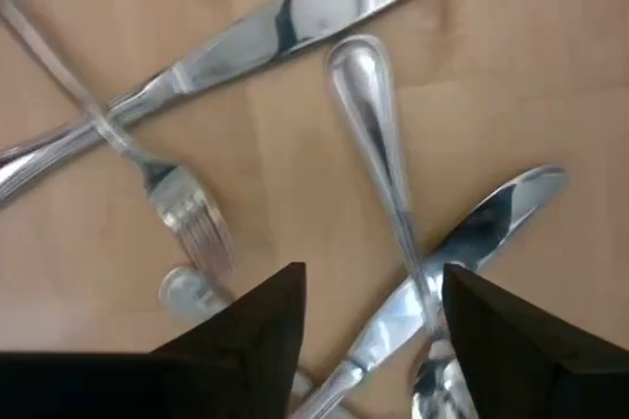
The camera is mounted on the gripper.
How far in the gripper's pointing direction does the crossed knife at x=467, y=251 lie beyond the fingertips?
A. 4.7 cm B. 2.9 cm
B. 2.9 cm

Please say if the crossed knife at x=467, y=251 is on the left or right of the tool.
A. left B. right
B. right

